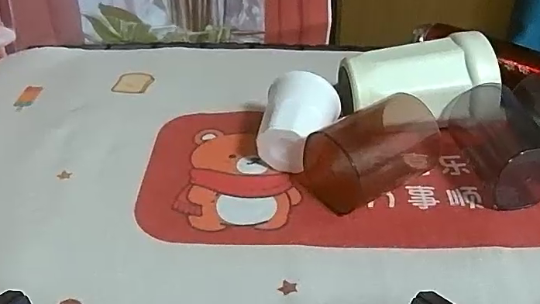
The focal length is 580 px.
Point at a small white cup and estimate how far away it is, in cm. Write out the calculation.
Position in the image: (297, 119)
Opposite edges: (262, 161), (322, 76)
Size in the image = sqrt((322 - 262)**2 + (161 - 76)**2) = 104 px
Real size ~ 8.4 cm
Distance from the camera = focal length * real size / size in the image = 580 * 8.4 / 104 = 46.8 cm
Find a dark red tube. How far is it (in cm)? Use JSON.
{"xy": [539, 62], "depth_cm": 49.1}
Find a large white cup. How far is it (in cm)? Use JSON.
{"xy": [421, 72], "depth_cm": 45.9}
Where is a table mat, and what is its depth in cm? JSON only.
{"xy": [76, 243], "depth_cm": 40.3}
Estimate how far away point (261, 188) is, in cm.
44.8
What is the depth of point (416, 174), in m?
0.442
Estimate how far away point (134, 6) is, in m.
0.818
